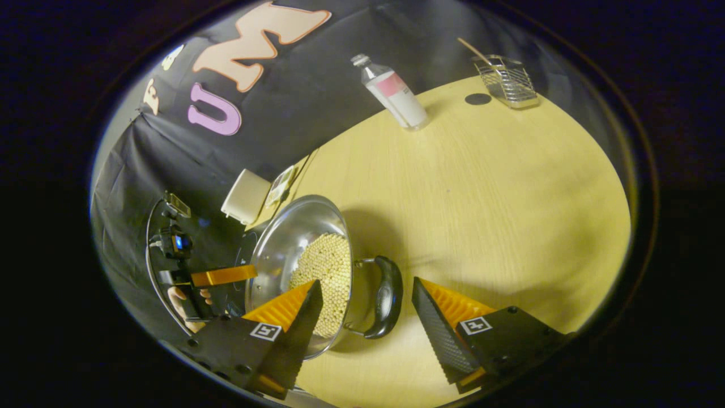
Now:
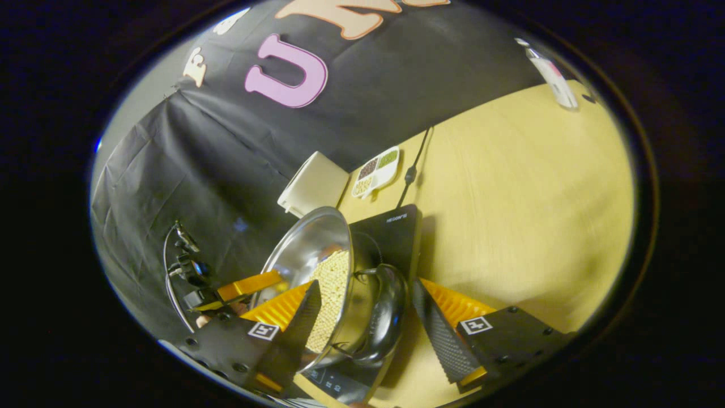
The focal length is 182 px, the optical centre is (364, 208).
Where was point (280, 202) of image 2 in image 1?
[222, 208]
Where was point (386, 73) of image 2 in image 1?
[278, 110]
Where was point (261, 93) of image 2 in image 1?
[201, 124]
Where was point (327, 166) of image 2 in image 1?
[253, 180]
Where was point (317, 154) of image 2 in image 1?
[245, 170]
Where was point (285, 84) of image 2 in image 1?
[215, 119]
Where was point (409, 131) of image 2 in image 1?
[304, 150]
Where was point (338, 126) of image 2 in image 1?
[256, 148]
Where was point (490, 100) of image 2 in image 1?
[363, 121]
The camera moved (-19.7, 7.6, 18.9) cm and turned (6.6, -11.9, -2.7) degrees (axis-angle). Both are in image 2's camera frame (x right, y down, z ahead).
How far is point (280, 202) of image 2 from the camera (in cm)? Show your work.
In image 1: (222, 208)
Lens distortion: too large to triangulate
Depth by eye ≈ 47.3 cm
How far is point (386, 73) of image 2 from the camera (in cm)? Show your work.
In image 1: (278, 110)
Lens distortion: too large to triangulate
Depth by eye ≈ 31.8 cm
